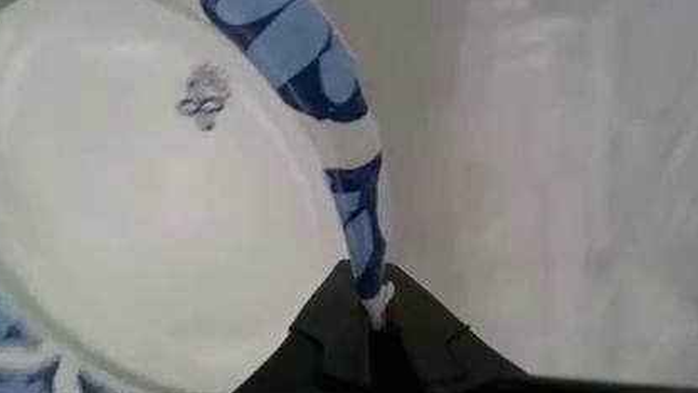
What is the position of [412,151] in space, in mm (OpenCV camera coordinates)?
(18, -13, 156)

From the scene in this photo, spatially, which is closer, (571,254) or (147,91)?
(147,91)

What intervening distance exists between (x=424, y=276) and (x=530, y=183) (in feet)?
0.15

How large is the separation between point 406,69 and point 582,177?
0.198 ft

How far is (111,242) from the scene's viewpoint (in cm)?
15.9

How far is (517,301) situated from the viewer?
19.0 centimetres

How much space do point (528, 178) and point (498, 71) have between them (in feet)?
0.12

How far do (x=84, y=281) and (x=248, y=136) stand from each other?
0.07m

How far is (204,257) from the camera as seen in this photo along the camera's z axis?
157mm

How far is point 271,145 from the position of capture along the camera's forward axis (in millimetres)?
141

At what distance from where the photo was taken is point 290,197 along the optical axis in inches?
5.70

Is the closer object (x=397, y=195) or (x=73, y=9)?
(x=73, y=9)

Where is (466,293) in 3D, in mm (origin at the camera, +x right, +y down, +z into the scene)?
(39, 33, 189)

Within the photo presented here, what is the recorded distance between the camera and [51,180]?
0.15 m

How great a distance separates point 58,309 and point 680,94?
0.19 m

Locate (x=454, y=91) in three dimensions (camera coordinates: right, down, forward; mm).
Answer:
(27, -27, 145)

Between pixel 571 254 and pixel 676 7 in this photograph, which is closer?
pixel 676 7

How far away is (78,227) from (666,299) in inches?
7.43

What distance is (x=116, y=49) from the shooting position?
5.32 inches

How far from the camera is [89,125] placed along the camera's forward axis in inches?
5.71

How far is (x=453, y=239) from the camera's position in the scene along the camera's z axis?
175mm
